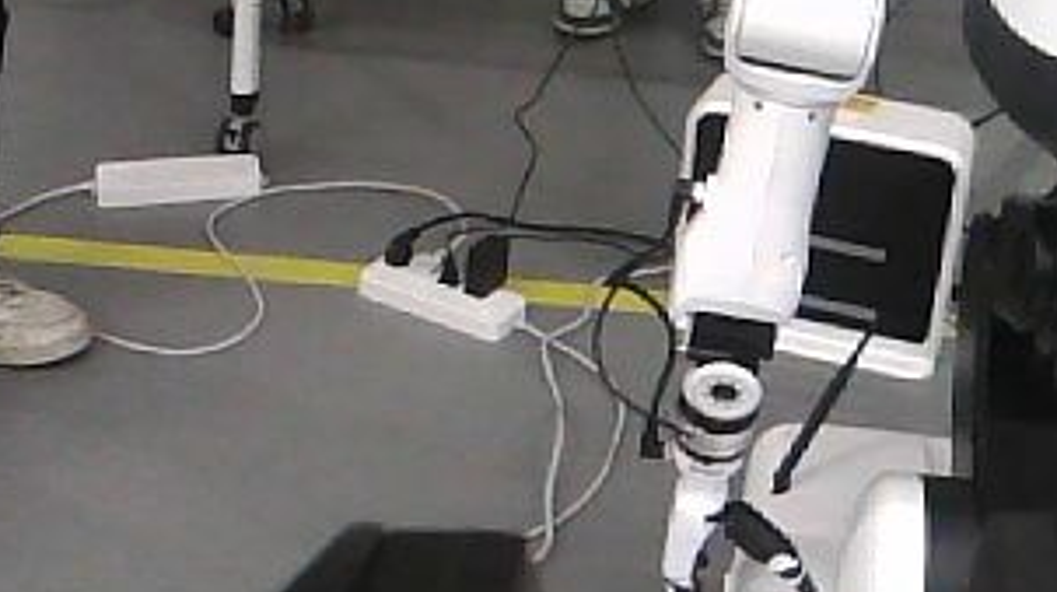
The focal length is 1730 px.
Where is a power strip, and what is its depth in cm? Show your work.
Pixel: (418, 285)
Edges: (369, 264), (521, 319)
Span in pixels = sqrt((521 - 369)^2 + (319 - 264)^2) = 162 px
Real span: about 21.7 cm
Depth = focal length * real span / span in pixels = 1730 * 21.7 / 162 = 231.7 cm
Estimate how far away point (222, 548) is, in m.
1.78
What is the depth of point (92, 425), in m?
1.95
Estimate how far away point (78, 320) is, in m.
2.06
